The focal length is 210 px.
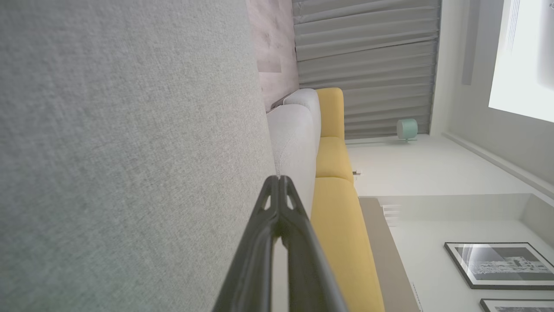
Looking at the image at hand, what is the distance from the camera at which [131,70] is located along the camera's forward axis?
11.8cm

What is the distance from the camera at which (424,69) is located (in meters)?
3.106

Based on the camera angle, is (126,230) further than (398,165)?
No

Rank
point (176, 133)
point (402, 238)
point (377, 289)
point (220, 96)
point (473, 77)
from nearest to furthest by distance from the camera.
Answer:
point (176, 133) < point (220, 96) < point (377, 289) < point (402, 238) < point (473, 77)

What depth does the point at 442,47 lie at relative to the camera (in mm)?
2907

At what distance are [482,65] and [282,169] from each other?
11.148ft

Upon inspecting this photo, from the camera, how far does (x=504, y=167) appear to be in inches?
82.18

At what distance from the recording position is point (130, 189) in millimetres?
117

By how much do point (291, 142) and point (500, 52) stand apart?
296.0 cm

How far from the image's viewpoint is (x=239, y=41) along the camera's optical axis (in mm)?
277

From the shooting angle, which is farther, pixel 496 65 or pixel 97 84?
pixel 496 65

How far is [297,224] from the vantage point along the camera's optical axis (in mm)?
75

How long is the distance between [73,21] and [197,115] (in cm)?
9.0

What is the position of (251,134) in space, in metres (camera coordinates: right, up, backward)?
(-0.034, 0.041, -0.287)

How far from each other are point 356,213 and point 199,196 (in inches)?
51.53

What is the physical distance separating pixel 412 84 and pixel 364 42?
987 mm

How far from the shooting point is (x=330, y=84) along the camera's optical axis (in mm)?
3443

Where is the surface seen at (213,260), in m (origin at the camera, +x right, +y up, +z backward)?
(-0.055, -0.083, -0.184)

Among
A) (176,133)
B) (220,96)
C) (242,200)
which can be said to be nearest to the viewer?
(176,133)

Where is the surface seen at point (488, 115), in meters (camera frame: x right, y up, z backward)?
(2.568, 0.601, -2.452)

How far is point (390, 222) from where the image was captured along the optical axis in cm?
192.9

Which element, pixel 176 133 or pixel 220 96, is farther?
pixel 220 96

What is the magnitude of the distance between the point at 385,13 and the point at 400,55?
622 millimetres
